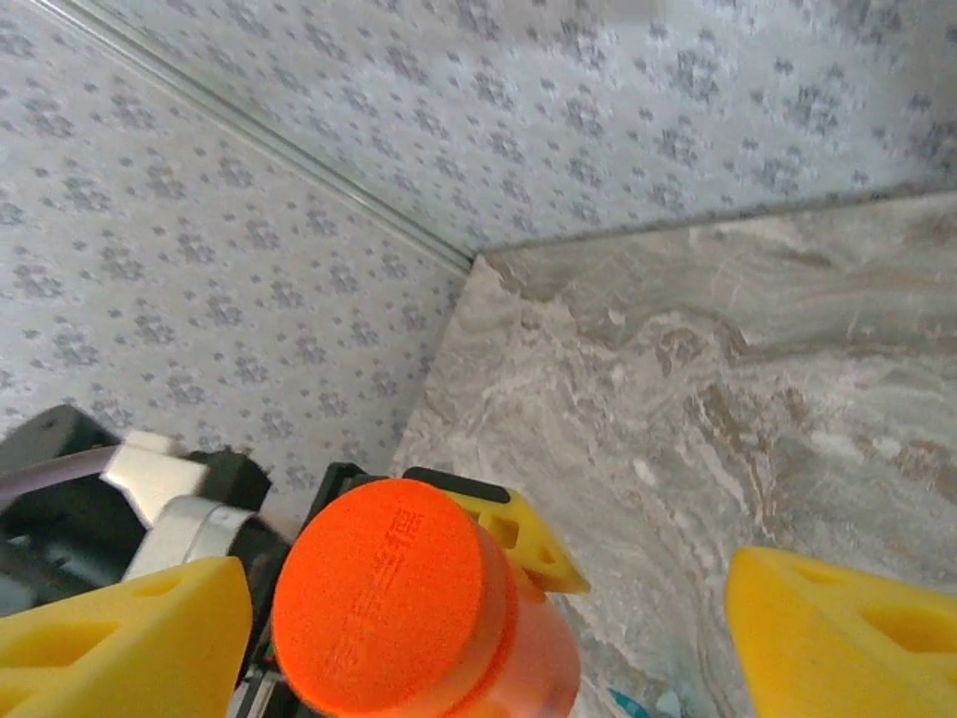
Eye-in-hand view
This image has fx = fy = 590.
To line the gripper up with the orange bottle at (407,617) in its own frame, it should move 1.6 cm left and 2.7 cm down.
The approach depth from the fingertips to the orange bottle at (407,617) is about 1.6 cm.
